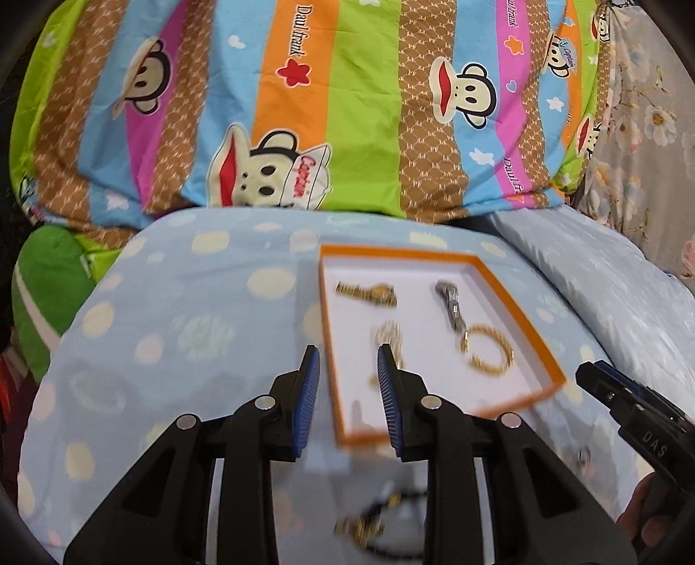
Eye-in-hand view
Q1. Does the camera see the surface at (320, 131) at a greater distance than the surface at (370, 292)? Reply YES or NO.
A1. YES

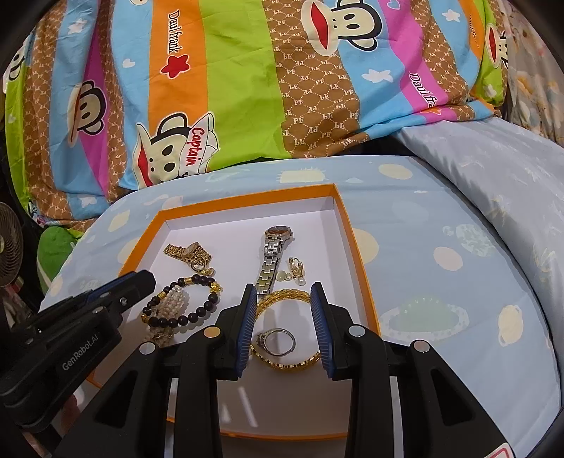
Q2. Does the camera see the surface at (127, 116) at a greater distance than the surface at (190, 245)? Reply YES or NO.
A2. YES

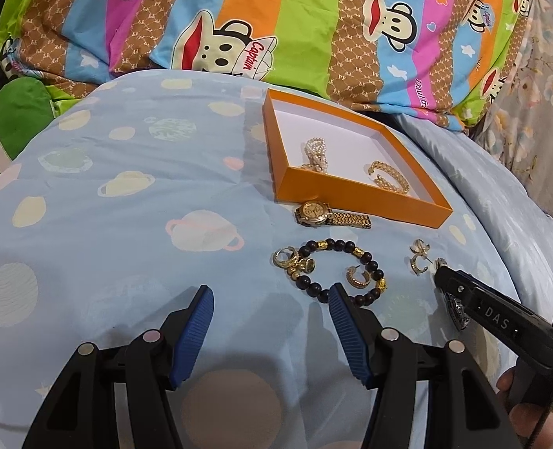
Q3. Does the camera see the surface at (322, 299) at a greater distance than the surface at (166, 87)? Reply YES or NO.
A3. NO

